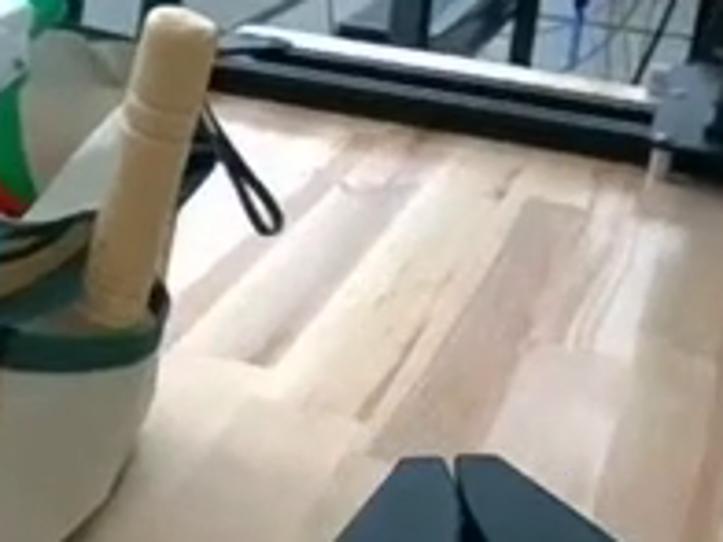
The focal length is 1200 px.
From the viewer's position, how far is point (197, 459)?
40.9cm

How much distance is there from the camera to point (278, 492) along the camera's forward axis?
0.395 meters

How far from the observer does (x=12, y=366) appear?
0.930 ft

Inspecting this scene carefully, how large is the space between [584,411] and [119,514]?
0.181 metres

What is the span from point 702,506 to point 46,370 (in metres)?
0.233

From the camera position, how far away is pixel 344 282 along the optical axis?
539 millimetres

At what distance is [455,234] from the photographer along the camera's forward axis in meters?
0.595

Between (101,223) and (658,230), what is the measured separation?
0.395 meters

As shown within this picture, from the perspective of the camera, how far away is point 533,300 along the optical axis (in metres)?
0.538

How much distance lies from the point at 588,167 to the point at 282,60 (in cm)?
22.6

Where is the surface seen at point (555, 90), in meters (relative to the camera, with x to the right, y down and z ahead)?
(0.123, -0.114, 0.771)

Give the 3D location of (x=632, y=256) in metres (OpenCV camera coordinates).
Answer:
(0.132, -0.007, 0.588)

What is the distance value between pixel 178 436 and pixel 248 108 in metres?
0.371

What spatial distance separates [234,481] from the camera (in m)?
0.399

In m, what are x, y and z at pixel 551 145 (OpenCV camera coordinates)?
(0.114, -0.075, 0.725)

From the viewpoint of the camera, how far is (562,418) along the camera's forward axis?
44.9cm

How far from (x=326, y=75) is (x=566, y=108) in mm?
154

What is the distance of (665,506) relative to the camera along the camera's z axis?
40.5 cm
